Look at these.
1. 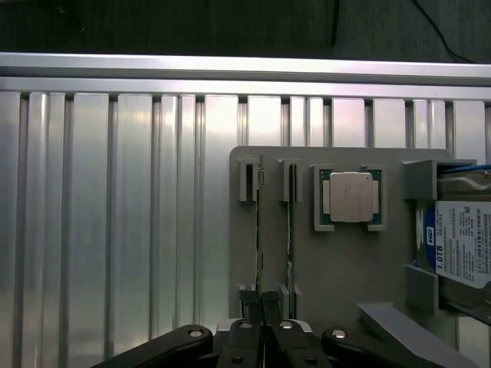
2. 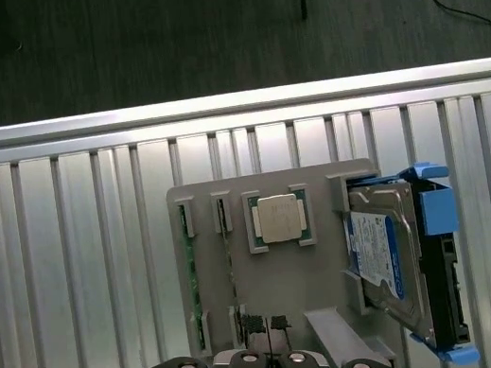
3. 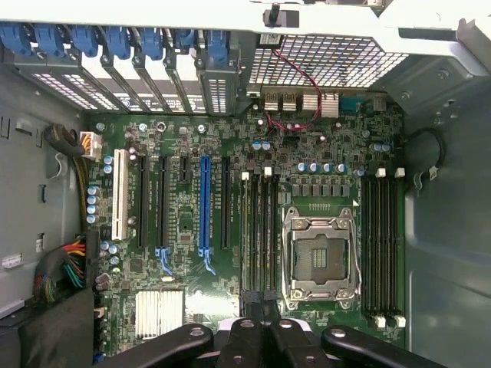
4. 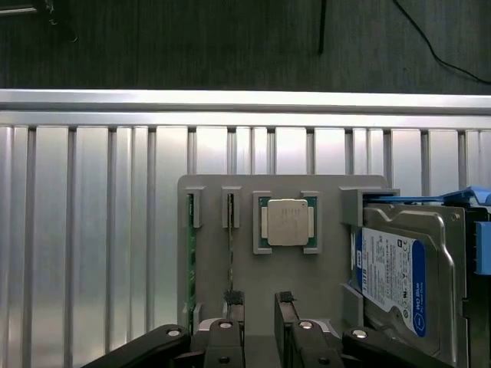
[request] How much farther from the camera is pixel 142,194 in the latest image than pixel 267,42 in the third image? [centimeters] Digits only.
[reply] 12.3
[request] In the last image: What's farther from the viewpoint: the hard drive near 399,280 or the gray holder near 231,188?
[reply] gray holder
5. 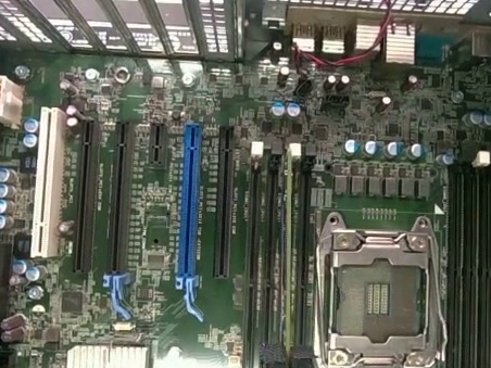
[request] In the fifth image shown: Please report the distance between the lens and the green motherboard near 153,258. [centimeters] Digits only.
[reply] 26.0
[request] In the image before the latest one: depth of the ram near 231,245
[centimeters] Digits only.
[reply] 28.7
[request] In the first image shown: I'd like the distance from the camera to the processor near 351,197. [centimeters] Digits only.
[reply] 25.9
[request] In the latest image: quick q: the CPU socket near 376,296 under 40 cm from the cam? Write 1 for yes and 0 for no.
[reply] 1
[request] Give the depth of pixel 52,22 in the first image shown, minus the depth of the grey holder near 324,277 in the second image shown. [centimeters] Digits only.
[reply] 75.3
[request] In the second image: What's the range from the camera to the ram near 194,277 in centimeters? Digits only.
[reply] 34.9
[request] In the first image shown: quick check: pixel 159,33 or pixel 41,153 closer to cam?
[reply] pixel 41,153
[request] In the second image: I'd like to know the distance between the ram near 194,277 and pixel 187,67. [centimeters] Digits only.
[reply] 101.9
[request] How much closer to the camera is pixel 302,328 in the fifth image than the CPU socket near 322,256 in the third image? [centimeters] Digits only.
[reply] 5.3
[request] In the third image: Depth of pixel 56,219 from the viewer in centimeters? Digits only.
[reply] 25.8
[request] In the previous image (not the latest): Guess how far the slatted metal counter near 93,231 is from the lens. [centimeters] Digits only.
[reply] 29.7
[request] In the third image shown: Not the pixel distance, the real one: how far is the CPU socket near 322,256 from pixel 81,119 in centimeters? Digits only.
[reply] 27.8
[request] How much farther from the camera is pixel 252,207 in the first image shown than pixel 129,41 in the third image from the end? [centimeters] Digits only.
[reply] 7.7
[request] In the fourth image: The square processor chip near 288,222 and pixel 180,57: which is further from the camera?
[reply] pixel 180,57
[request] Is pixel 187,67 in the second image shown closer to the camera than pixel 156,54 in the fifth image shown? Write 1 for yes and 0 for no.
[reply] 0
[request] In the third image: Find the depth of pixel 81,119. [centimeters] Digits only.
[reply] 29.7
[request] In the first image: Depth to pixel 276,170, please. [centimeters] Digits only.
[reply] 27.1
